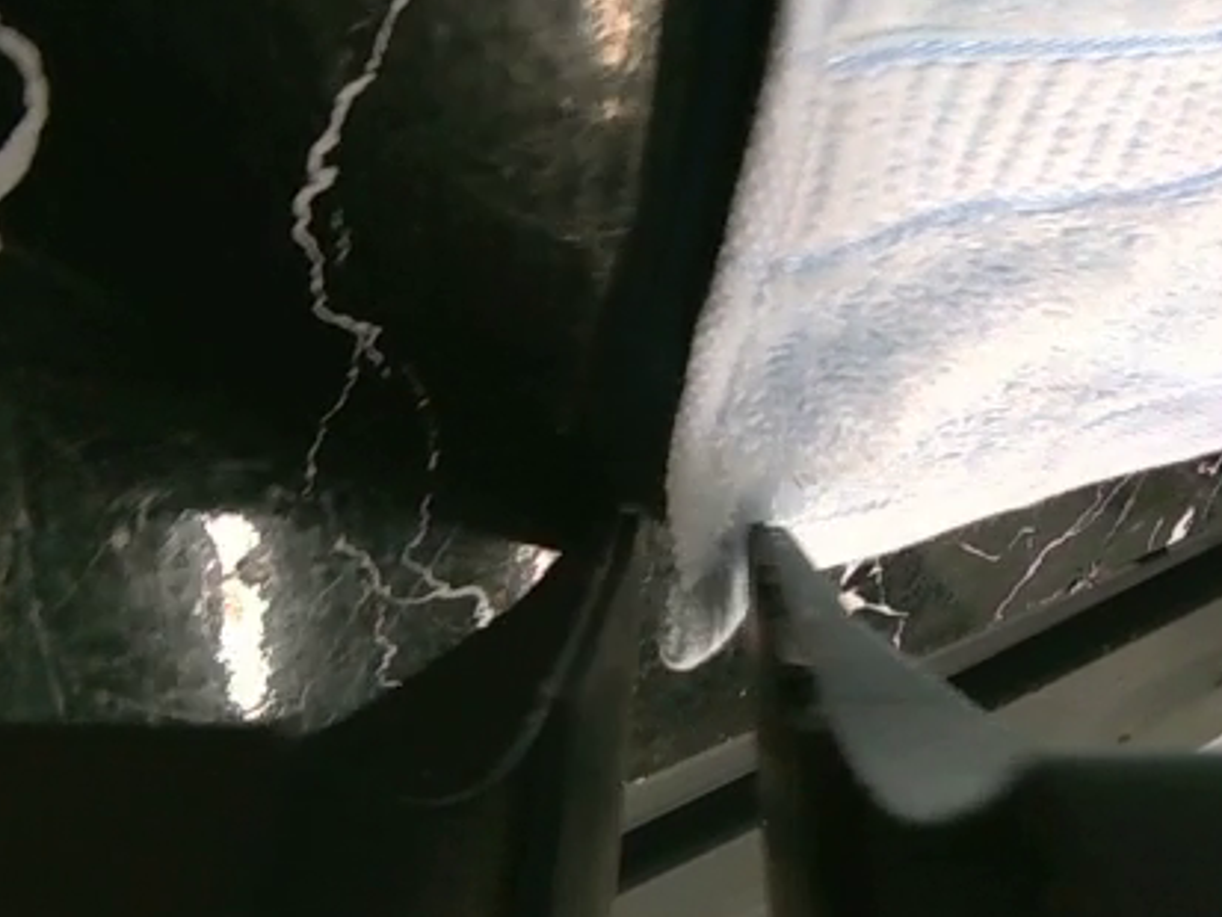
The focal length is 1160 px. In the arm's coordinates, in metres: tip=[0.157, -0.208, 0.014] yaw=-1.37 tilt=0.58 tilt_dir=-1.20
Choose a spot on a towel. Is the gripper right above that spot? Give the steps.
Towel: at (1202, 116)
Going straight down, the gripper lands at: (676, 536)
Error right in the image ≈ 0.086 m
Error up in the image ≈ 0.036 m
Image right, in the arm's axes = (cos(yaw), sin(yaw)) = (cos(-1.37), sin(-1.37)) = (0.199, -0.980)
Image up, in the arm's axes = (-sin(yaw), cos(yaw)) = (0.980, 0.199)
Move = error right × image right + error up × image up = 0.086 × (0.199, -0.980) + 0.036 × (0.980, 0.199) = (0.052, -0.077) m
Target = tip + move = (0.157, -0.208) + (0.052, -0.077) = (0.209, -0.285) m
Distance to move = √(0.052² + (-0.077)²) = 0.093 m
Lined up (within 0.02 m)? 0.093 ≥ 0.02, so no
